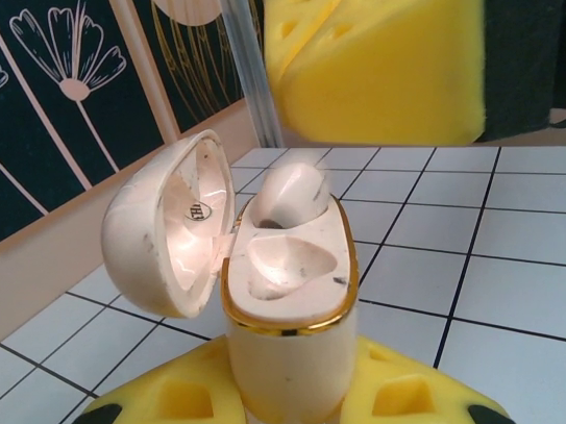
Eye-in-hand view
### Tell me the distance from the viewpoint to the charging case @ (288, 318).
Approximately 5.7 cm.

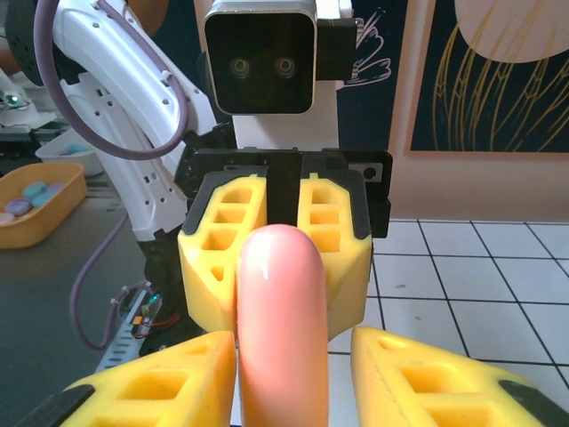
### Tell me the distance from the viewpoint to the case @ (283, 330).
Approximately 7.7 cm.

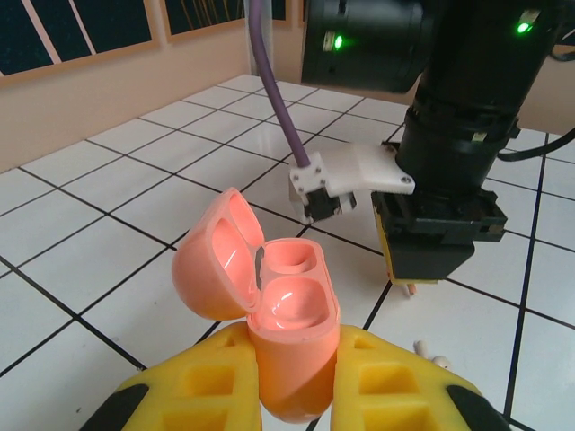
### Tell me the distance from the viewpoint to the spot at pixel (77, 234).
Approximately 36.7 cm.

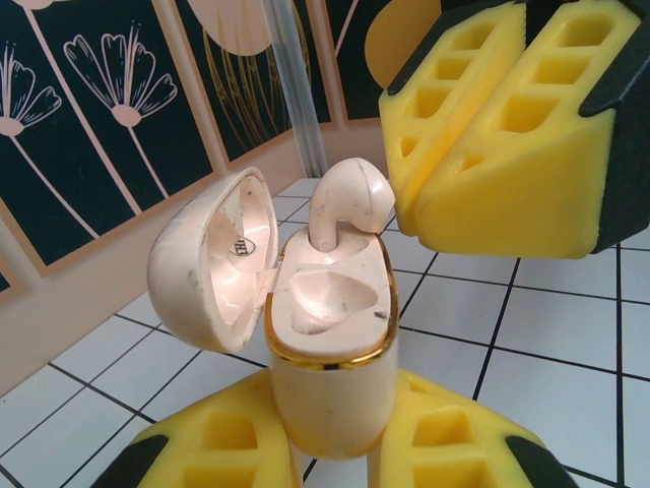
### Tell me the distance from the viewpoint to the spot at pixel (51, 376).
Approximately 49.1 cm.

